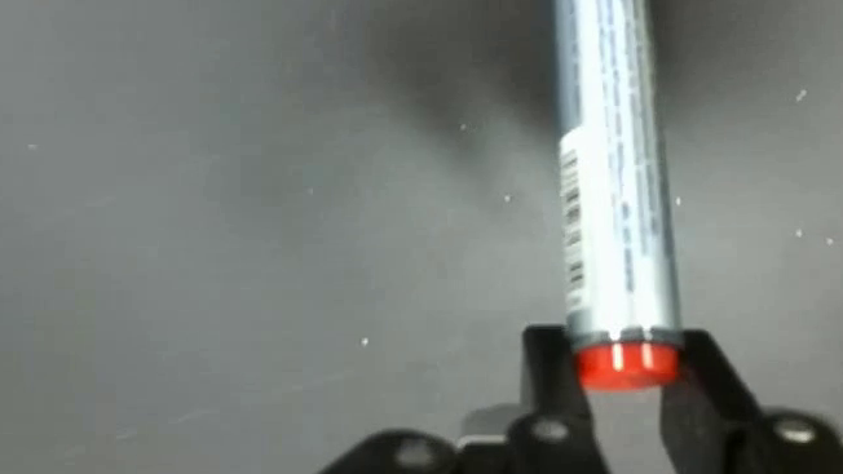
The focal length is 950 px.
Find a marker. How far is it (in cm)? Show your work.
Location: (617, 199)
Opposite edges: (559, 103), (653, 98)
Size in pixels = √((653 − 559)² + (103 − 98)²) = 94 px
Actual size ≈ 1.7 cm
Distance = focal length × actual size / size in pixels = 950 × 1.7 / 94 = 17.2 cm
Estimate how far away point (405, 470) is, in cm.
11.5
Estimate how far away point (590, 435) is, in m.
0.128
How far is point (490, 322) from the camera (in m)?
0.258
